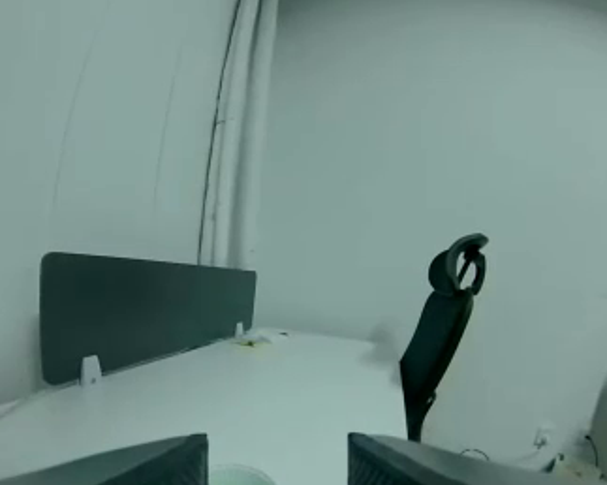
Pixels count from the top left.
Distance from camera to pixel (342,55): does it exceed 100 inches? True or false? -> false
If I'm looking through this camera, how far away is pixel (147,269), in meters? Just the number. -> 0.58
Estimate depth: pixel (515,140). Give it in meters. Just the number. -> 1.16
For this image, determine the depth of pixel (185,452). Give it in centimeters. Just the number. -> 7
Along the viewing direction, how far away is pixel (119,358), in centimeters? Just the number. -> 49
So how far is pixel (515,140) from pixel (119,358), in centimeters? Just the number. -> 169
